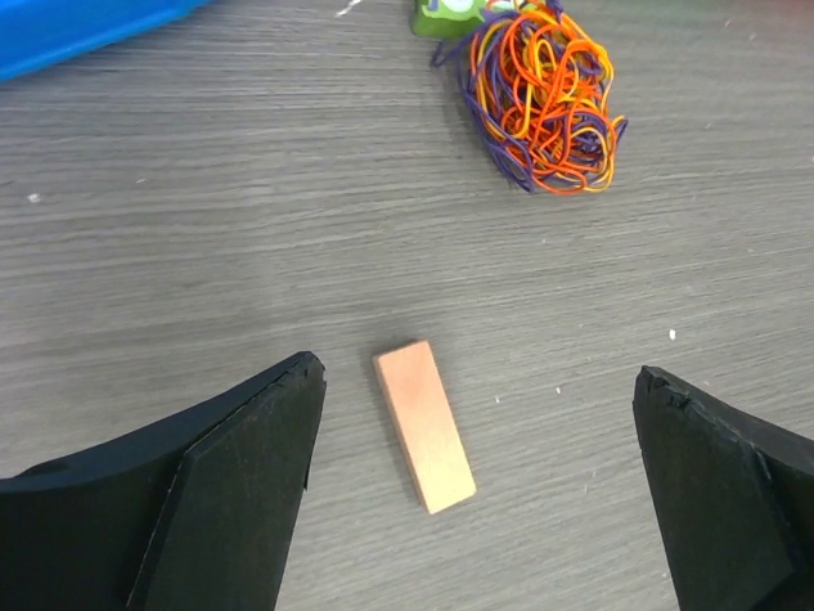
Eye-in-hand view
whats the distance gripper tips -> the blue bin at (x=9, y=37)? Roughly 7.4 inches
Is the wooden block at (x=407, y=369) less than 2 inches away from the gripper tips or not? No
